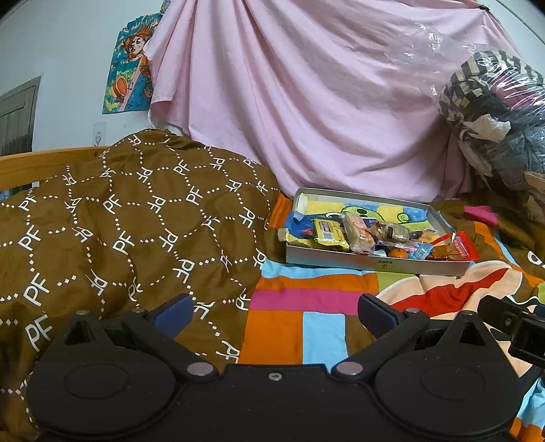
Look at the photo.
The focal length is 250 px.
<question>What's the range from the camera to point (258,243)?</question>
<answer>~423 mm</answer>
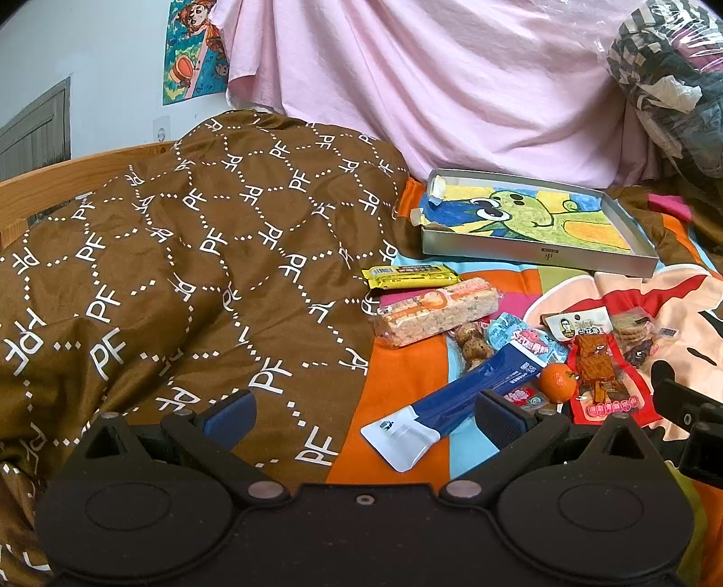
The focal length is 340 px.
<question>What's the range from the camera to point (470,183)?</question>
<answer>~570 mm</answer>
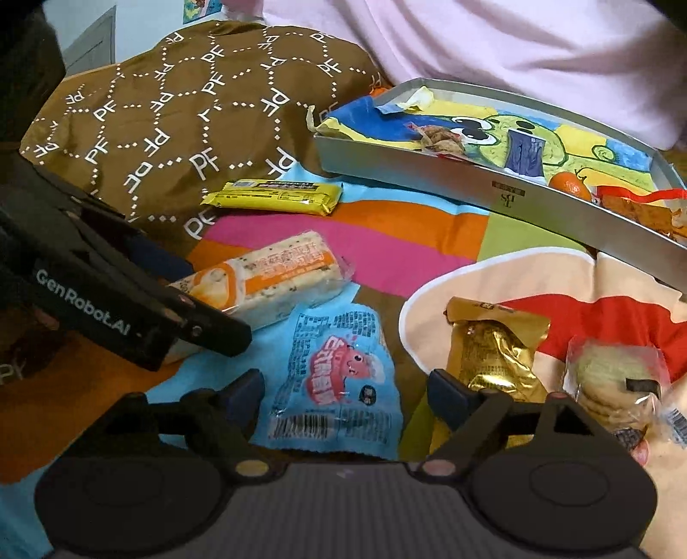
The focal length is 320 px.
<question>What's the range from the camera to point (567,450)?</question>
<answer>~52 mm</answer>
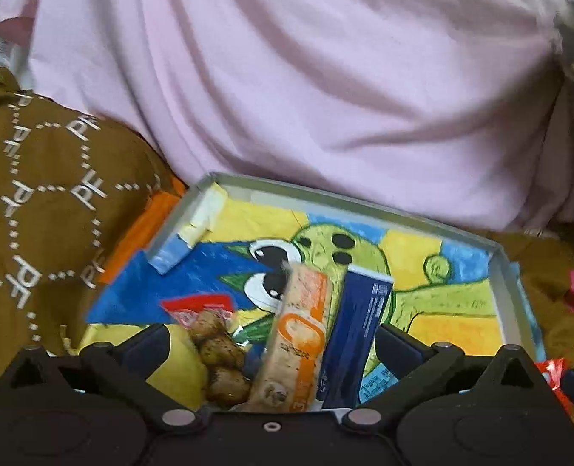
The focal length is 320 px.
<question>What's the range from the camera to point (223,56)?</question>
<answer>~311 mm</answer>
